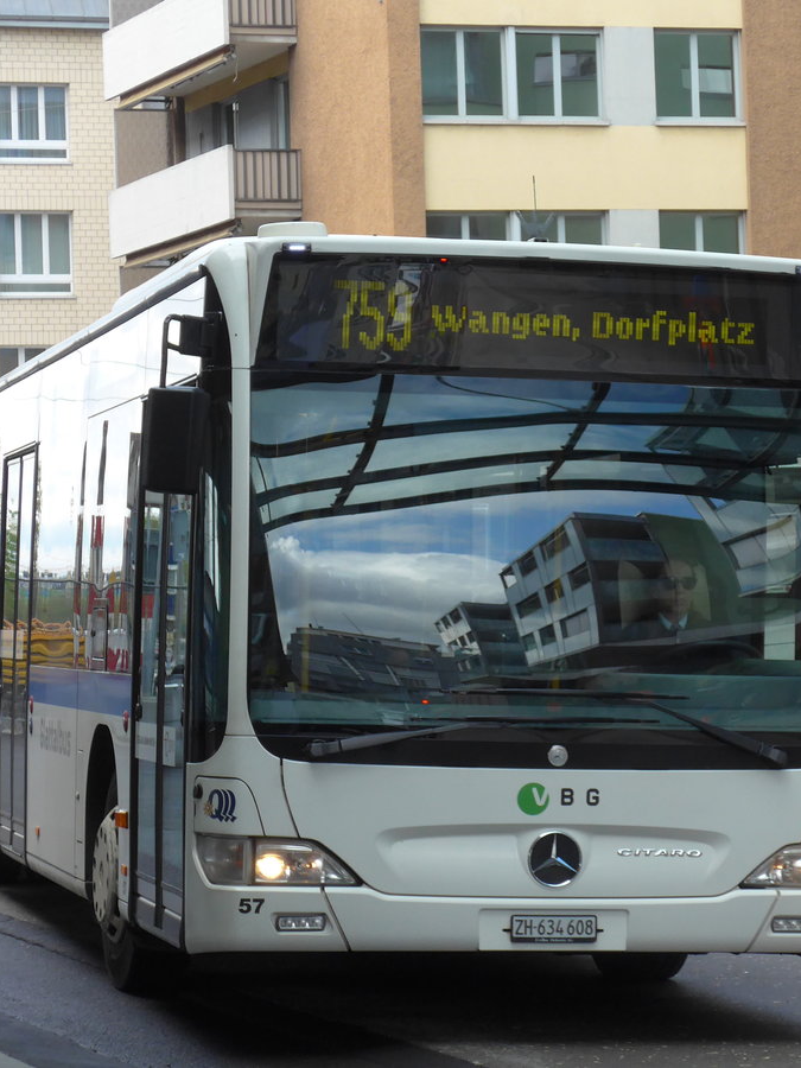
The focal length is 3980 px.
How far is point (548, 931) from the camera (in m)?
14.15
